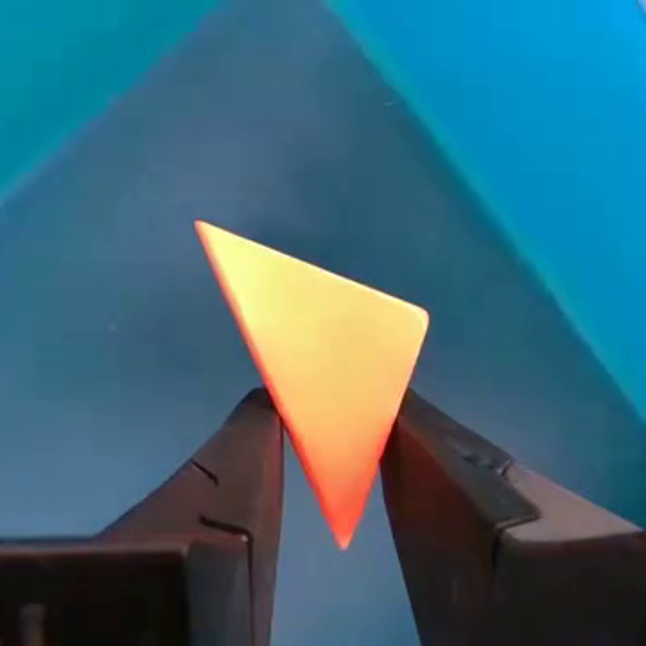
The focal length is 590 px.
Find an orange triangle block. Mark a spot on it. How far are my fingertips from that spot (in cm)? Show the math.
Where the fingertips would meet: pixel (344, 418), depth ≈ 10.9 cm
Orange triangle block: pixel (332, 332), depth ≈ 9.9 cm
Forward = object depth - fingertip depth = 9.9 - 10.9 = -1.0 cm
Right of the fingertips ≈ -0.3 cm
Down from the fingertips ≈ -1.6 cm
Distance = √(forward² + right² + down²) = √((-1.0)² + (-0.3)² + (-1.6)²) = 1.9 cm
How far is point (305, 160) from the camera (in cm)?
13.2
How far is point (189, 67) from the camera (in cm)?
13.0
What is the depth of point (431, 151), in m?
0.131
